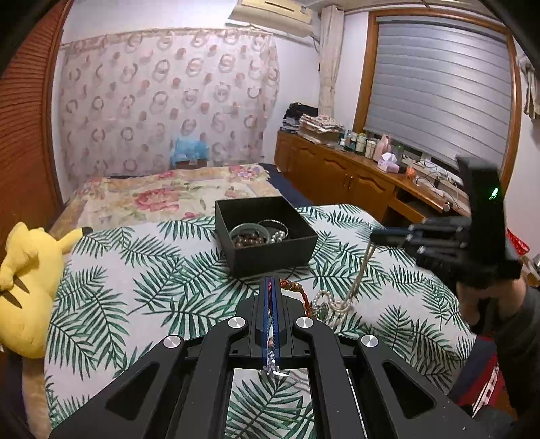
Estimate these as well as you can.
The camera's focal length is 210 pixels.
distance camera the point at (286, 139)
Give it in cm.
209.4
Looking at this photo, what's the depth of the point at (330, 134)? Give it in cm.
169.2
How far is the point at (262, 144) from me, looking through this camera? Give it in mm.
2236
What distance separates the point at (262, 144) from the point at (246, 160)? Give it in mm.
279
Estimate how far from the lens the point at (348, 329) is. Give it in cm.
23.7
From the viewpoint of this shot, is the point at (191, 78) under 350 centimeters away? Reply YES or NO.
YES.
